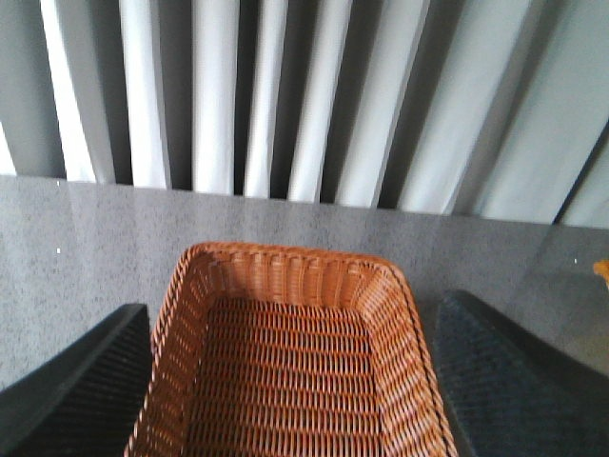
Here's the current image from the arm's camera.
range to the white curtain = 66 cm
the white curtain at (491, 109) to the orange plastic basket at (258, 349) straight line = 45 cm
